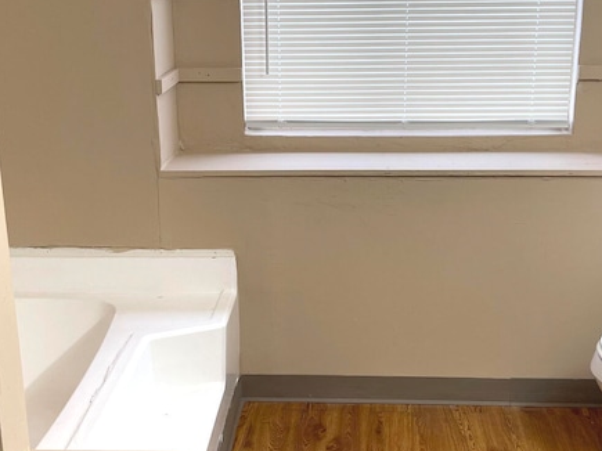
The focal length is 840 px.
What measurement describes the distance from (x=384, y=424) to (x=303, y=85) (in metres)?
1.16

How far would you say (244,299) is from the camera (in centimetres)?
276

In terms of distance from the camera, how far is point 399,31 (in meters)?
2.81

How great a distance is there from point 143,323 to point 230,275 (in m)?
0.38

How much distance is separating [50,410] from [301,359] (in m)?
0.83

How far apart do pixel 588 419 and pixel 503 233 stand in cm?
68

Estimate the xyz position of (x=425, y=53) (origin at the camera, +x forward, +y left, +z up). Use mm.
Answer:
(2826, -422, 584)

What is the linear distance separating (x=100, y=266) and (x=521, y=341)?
4.55 ft

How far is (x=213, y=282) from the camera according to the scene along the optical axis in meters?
2.70

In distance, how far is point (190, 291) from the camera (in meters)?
2.69

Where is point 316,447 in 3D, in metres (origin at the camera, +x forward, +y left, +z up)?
(2.59, -0.05, -0.68)

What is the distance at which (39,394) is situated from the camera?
246 cm

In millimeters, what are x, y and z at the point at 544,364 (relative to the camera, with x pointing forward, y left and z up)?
(2780, -805, -460)

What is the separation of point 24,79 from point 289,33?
0.88 meters

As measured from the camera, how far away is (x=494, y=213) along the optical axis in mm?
2642

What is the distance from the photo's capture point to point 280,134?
9.51 feet

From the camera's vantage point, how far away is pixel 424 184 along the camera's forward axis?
2625 mm

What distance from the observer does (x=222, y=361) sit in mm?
2465
